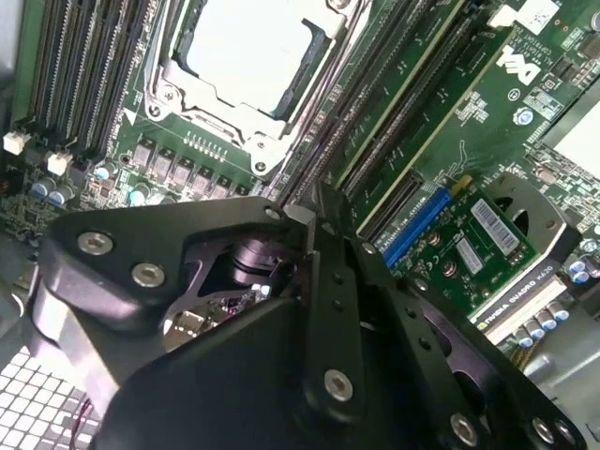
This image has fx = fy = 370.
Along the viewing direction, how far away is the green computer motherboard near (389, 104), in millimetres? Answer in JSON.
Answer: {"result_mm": 160}
